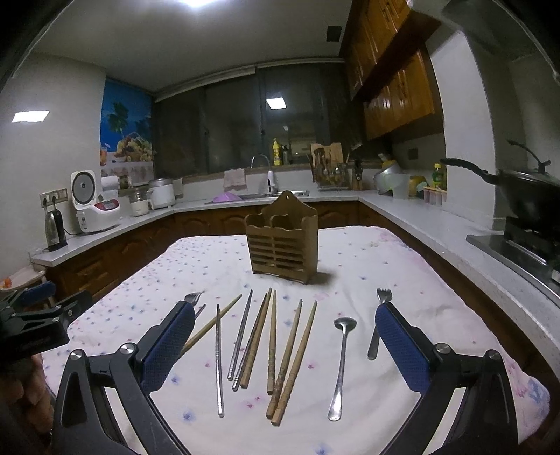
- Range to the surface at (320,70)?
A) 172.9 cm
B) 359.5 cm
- A)
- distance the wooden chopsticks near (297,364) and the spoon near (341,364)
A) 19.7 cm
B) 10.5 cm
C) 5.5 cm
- C)
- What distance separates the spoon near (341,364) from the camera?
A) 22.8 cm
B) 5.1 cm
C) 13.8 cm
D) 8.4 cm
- A)
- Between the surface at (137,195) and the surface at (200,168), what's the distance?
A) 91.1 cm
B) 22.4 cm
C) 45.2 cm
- A)
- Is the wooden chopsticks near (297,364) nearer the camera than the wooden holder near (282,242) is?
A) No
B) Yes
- B)
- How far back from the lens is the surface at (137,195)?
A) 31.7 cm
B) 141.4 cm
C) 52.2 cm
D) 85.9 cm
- B)
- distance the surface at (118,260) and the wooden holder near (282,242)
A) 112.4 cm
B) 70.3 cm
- A)
